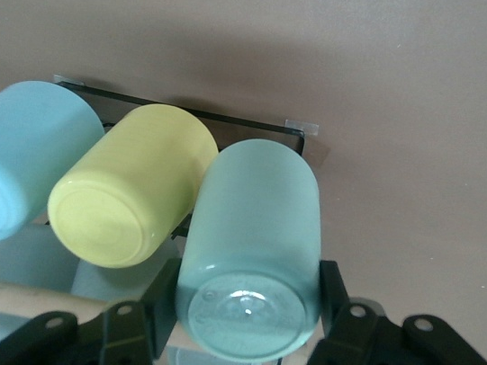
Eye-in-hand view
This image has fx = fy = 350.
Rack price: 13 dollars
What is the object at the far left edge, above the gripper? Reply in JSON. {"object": "light blue cup"}
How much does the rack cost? The rack costs 13 dollars.
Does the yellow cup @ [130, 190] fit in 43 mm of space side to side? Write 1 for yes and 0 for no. 0
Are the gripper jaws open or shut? open
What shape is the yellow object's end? The yellow object's end is round.
